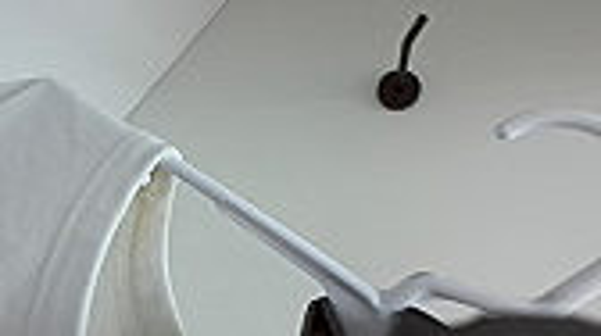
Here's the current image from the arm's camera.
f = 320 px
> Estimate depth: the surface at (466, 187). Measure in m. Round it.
0.32 m
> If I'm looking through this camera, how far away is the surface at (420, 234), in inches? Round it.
13 in
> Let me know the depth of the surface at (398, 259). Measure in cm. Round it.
33 cm
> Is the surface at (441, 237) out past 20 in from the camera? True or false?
False
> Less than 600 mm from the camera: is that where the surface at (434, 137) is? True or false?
True
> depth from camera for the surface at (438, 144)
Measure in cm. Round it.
34 cm
